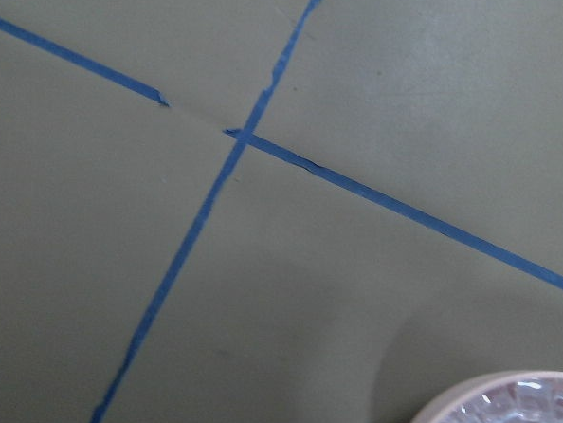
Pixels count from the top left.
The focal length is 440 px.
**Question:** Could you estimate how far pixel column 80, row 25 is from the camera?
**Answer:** 401 mm.

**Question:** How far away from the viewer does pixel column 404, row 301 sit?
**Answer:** 360 mm.

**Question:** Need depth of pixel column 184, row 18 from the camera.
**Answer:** 398 mm.

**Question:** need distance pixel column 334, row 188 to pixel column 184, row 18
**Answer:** 205 mm.

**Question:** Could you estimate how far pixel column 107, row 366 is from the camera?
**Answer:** 364 mm.

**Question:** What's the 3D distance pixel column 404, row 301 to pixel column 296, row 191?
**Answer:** 128 mm.

